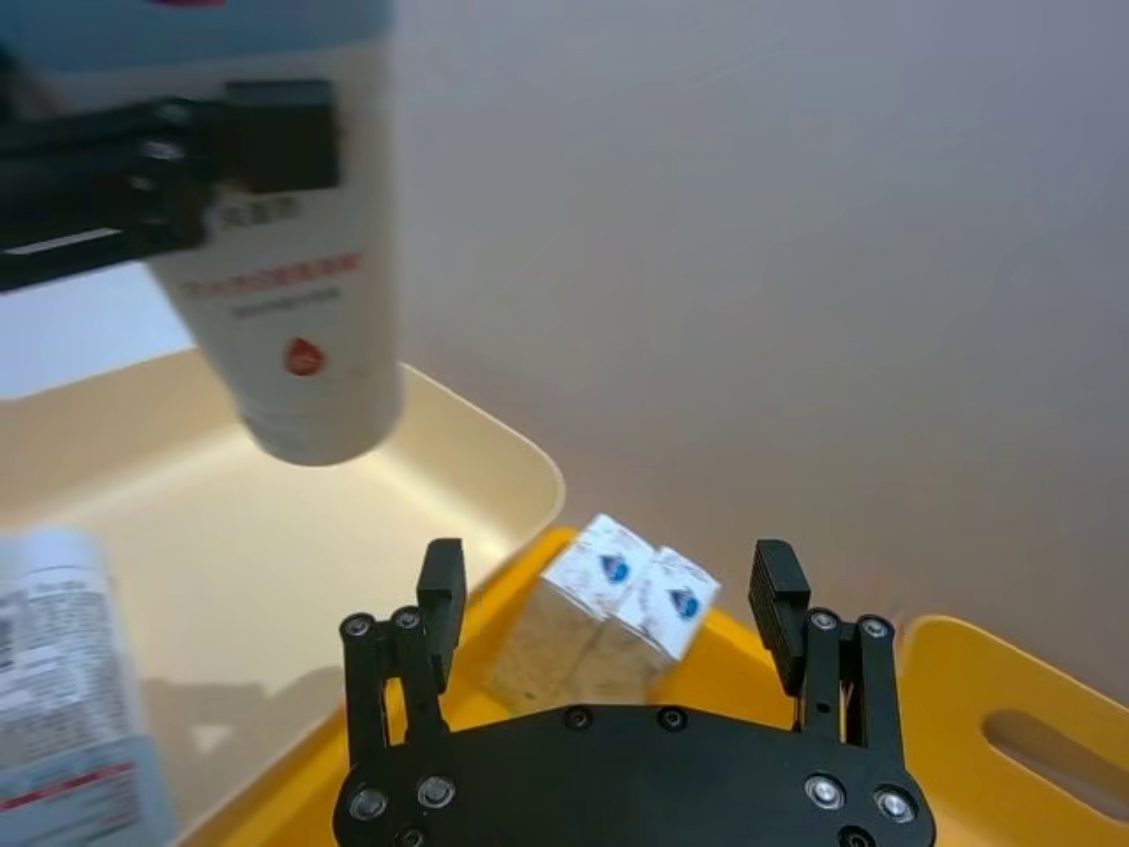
> In the real world, how long is the white carton located at <593, 574>, in millimetres?
Around 115 mm
